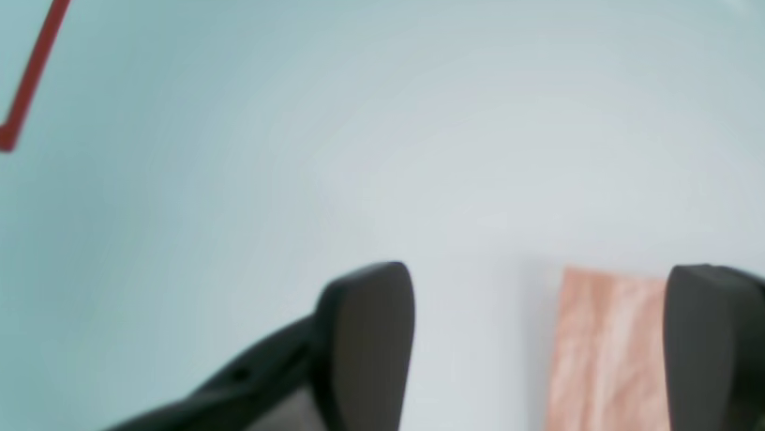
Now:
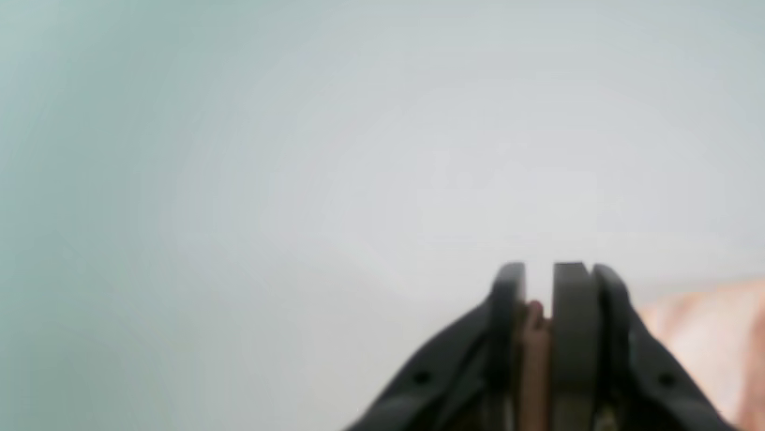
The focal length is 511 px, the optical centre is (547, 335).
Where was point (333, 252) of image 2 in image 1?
[491, 280]
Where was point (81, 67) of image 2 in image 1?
[288, 82]
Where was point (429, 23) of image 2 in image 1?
[591, 99]
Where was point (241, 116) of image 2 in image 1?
[423, 151]
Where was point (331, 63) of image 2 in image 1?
[504, 119]
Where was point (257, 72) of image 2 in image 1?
[440, 115]
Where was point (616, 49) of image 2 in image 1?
[743, 151]
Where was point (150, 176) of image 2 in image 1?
[343, 189]
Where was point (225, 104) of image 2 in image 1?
[411, 138]
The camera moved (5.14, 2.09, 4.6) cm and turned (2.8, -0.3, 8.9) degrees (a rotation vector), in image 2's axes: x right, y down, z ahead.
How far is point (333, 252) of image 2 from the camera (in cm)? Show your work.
Same point in image 1: (491, 280)
Lens distortion: small
With the camera's turn undone = (491, 280) rotated by (-2.8, 0.3, -8.9) degrees = (488, 314)
Shift in x = 488 - 333 = 155 px
Pixels from centre = 488 - 547 = -59 px
Depth = (focal length · move right - pixels from centre · move ahead) / shift = (511 · 5.14 - (-59) · 4.6) / 155 = (2626.54 - (-271.4)) / 155 = 2897.94 / 155 = 18.7 cm
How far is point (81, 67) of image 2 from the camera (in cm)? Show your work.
Same point in image 1: (288, 82)
Lens distortion: too large to triangulate
Depth ≈ 20.7 cm
